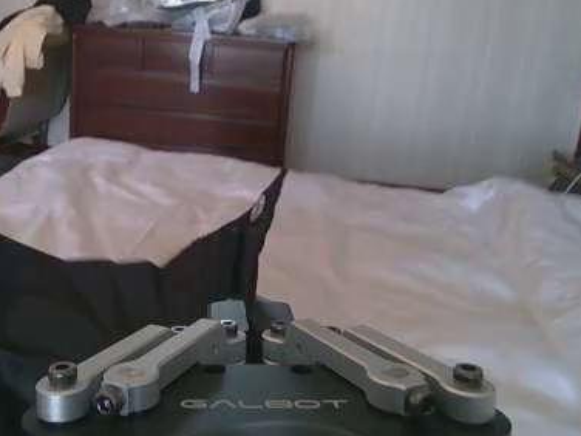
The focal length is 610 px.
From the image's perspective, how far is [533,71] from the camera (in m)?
3.435

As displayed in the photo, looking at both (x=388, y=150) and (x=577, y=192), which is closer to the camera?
(x=577, y=192)

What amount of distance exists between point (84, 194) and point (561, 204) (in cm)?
102.4

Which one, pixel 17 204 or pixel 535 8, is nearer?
pixel 17 204

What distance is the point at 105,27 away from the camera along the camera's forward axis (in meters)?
2.970

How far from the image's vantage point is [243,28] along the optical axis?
302.8 cm

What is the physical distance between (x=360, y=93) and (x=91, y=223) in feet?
8.600

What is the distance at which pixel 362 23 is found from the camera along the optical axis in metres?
3.386

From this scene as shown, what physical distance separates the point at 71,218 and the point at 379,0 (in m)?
2.685

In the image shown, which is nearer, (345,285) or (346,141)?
(345,285)

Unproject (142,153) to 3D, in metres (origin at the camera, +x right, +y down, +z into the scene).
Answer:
(-0.407, -0.177, 1.629)

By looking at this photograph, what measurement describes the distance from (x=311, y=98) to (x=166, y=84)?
0.899m

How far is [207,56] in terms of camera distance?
299.0 centimetres

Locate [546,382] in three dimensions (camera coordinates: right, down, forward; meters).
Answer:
(0.307, 0.198, 0.791)

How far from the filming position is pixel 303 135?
3594mm

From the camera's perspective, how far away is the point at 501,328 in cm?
90.5

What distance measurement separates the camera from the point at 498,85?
11.376ft

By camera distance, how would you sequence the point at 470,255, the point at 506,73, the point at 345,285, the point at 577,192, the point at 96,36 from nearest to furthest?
the point at 345,285, the point at 470,255, the point at 577,192, the point at 96,36, the point at 506,73

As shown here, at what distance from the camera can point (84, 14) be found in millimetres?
3005

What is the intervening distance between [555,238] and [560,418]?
51.5 centimetres

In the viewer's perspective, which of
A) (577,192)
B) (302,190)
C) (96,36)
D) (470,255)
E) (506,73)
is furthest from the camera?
(506,73)

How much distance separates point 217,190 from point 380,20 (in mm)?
2333

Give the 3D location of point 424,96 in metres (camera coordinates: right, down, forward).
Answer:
(0.748, -0.692, 3.501)
